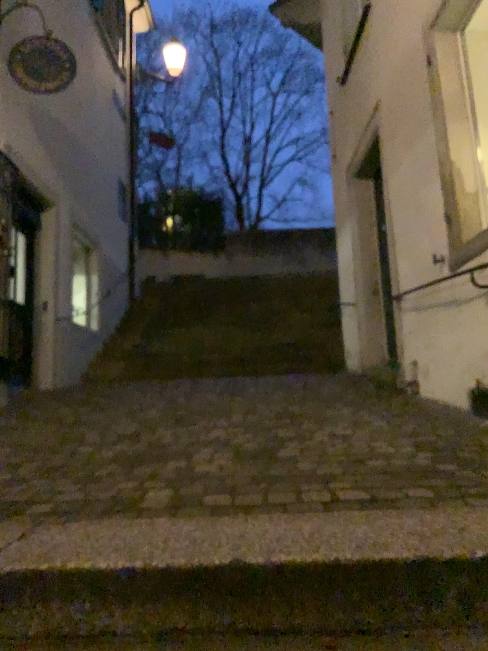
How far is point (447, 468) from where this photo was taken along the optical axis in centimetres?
196

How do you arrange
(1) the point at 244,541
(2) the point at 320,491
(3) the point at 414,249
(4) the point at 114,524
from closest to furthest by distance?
(1) the point at 244,541 < (4) the point at 114,524 < (2) the point at 320,491 < (3) the point at 414,249

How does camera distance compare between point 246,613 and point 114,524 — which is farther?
point 114,524

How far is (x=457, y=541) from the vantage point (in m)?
1.28

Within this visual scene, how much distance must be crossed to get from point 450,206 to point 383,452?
1.90 m

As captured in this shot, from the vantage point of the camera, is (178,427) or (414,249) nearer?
(178,427)

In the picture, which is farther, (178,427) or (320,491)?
(178,427)

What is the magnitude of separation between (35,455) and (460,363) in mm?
2486

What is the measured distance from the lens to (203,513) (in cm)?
158

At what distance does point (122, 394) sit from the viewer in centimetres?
452

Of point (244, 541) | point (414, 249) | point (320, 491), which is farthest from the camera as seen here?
point (414, 249)

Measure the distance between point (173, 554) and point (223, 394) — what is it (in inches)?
119

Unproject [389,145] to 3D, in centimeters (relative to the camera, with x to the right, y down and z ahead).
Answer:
(119, -141, 447)

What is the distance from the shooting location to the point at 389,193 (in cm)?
457

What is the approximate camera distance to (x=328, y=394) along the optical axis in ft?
13.5

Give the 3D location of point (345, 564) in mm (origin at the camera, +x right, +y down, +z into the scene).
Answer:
(228, 547, 1219)

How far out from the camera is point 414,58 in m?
3.84

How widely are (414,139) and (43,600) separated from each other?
3789mm

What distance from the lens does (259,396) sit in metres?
4.09

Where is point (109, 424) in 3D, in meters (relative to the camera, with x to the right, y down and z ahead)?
(-0.78, 0.62, 3.21)

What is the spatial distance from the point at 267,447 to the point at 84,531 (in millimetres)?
1127

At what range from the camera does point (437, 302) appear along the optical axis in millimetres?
3717

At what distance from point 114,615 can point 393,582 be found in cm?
63
